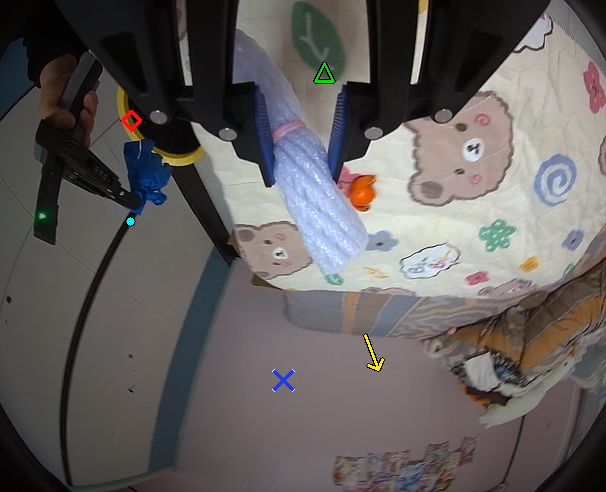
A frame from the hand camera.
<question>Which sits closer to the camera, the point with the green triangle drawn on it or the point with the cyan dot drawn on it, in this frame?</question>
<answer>the point with the green triangle drawn on it</answer>
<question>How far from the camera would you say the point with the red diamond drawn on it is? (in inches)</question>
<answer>15.7 in</answer>
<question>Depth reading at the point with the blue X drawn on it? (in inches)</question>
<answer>56.3 in</answer>
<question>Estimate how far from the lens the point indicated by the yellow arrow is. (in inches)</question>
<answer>56.0 in</answer>
